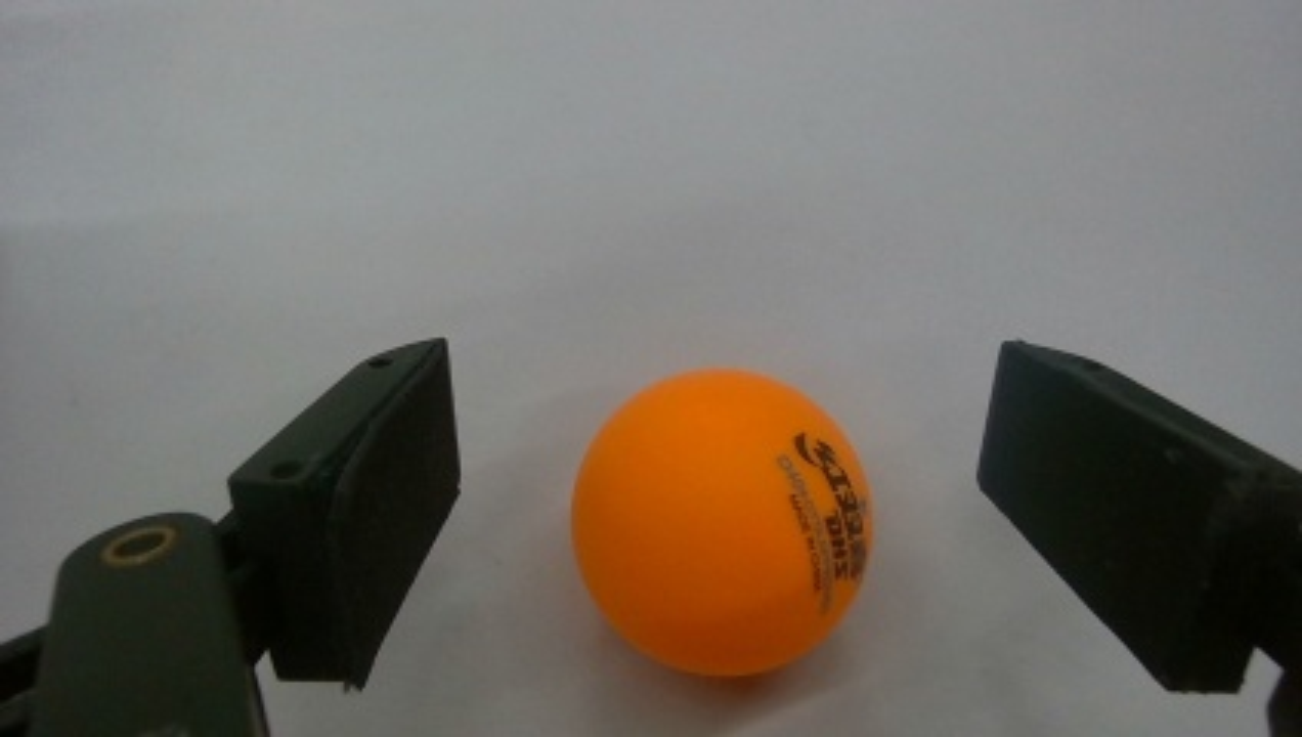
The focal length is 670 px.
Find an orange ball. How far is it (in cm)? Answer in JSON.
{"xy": [720, 520], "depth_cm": 7.5}
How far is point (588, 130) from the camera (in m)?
0.167
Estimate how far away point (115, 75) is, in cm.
17.0
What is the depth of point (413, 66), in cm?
17.8
